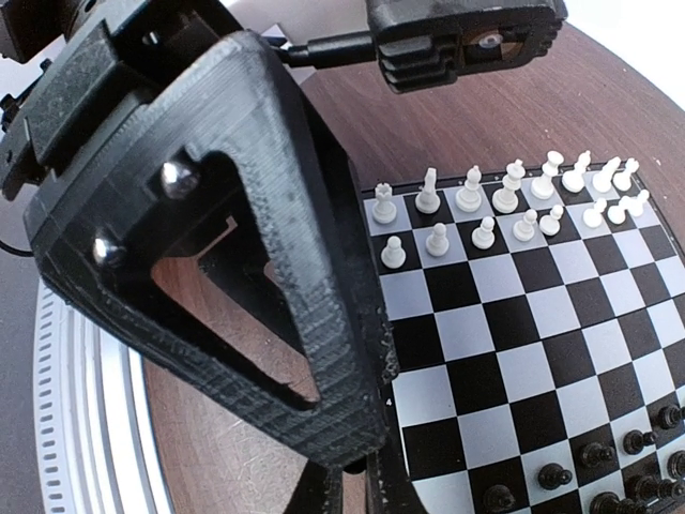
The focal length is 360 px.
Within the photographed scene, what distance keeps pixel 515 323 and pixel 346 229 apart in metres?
0.148

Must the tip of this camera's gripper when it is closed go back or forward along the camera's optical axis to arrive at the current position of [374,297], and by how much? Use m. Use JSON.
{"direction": "forward", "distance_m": 0.019}

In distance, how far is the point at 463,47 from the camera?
8.7 cm

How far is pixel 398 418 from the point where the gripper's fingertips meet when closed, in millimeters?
104

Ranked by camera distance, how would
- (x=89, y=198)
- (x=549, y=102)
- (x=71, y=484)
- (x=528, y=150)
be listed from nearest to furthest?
(x=89, y=198) → (x=71, y=484) → (x=528, y=150) → (x=549, y=102)

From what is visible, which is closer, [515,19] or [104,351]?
[515,19]

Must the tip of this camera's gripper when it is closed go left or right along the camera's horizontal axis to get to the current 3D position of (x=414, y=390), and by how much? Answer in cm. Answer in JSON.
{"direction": "right", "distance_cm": 3.6}

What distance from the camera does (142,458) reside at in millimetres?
192

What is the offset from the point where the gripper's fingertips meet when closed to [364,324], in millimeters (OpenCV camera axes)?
(3, -33, 17)

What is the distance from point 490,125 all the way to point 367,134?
0.404 feet

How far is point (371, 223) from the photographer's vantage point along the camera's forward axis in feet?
0.840

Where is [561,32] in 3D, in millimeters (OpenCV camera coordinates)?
(352, -366, 450)

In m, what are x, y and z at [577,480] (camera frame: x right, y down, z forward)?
(0.130, 0.128, 0.149)

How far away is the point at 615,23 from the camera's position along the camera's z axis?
15.76 inches

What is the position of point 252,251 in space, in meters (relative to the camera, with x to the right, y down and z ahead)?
(-0.033, -0.001, 0.121)

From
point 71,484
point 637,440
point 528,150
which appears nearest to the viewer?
point 637,440

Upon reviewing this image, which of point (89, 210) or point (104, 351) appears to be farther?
point (104, 351)

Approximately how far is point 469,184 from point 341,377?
206 mm

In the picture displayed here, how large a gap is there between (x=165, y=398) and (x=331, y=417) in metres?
0.207

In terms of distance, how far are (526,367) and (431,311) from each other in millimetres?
68

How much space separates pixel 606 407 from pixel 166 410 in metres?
0.284

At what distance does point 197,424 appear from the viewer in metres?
0.206

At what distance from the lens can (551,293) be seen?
0.212 m

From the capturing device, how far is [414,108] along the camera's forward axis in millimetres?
345

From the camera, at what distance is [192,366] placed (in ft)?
0.210

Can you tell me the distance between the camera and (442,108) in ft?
1.123
